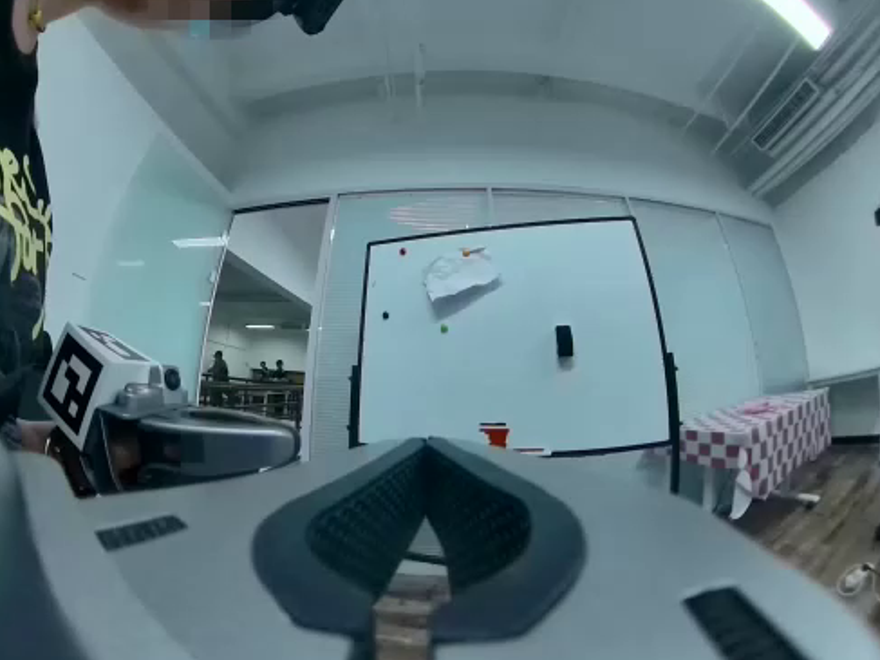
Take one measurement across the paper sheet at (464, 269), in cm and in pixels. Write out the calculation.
Real size ≈ 28.4 cm
Endpoints: (423, 282), (490, 261)
Apparent size = sqrt((490 - 423)^2 + (282 - 261)^2) = 70 px
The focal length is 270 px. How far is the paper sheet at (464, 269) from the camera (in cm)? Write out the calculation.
Depth = focal length * real size / apparent size = 270 * 28.4 / 70 = 109.5 cm
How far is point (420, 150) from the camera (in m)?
2.036
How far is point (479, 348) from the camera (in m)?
0.964
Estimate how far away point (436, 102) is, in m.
2.118
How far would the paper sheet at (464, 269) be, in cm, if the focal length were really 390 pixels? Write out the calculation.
Depth = focal length * real size / apparent size = 390 * 28.4 / 70 = 158.2 cm
